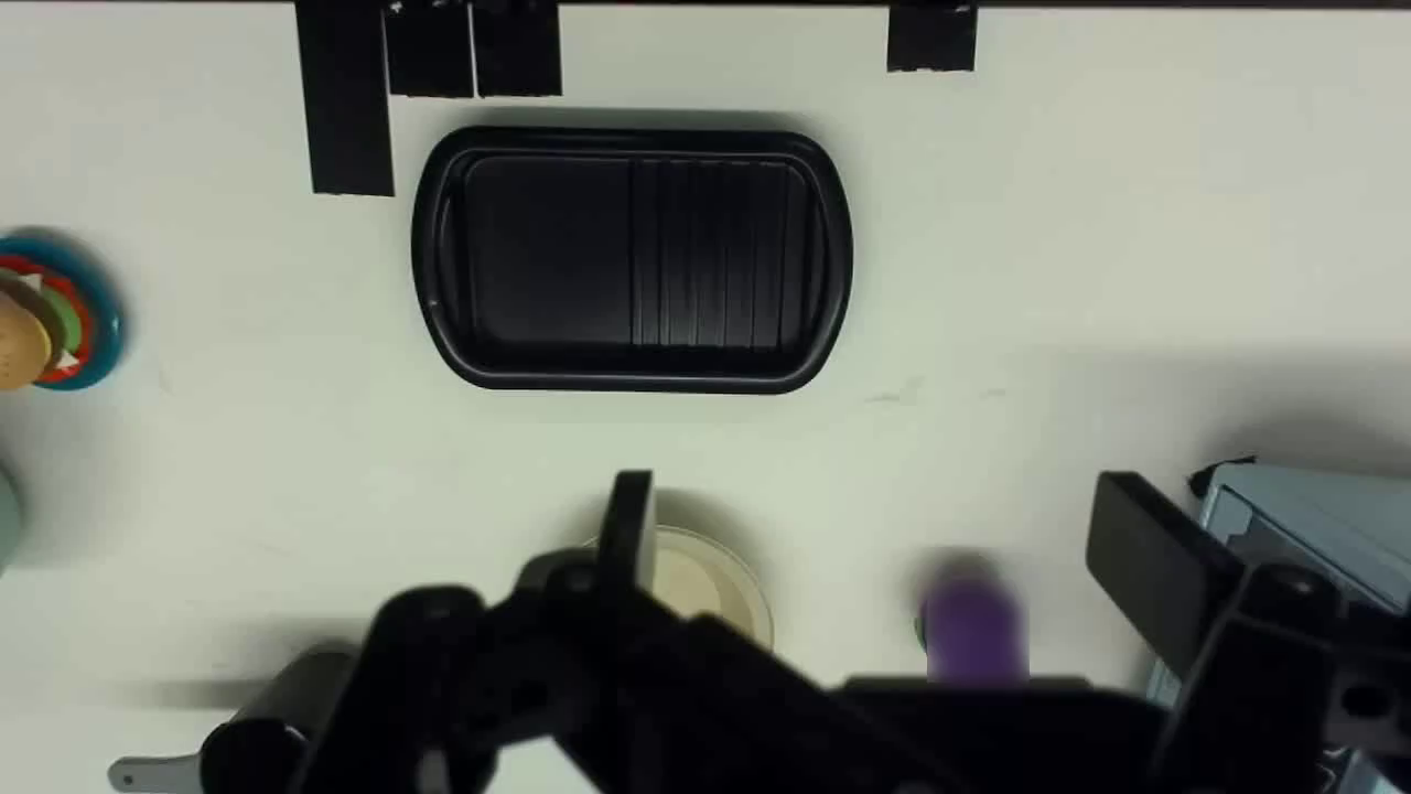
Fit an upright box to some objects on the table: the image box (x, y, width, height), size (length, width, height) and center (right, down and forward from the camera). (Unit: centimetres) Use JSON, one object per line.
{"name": "black rectangular tray", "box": [411, 127, 441, 267], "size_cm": [25.9, 15.7, 1.8], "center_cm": [-4.5, -8.1, 49.9]}

